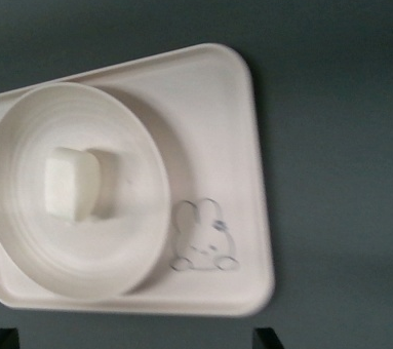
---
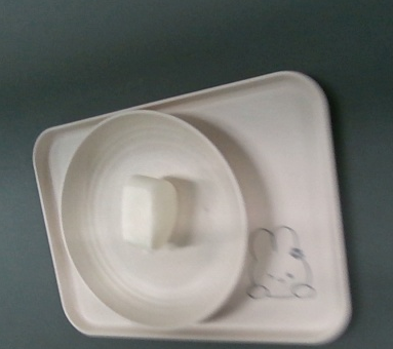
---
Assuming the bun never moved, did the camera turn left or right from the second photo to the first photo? Right.
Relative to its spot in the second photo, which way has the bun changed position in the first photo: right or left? Left.
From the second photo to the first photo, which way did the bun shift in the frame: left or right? Left.
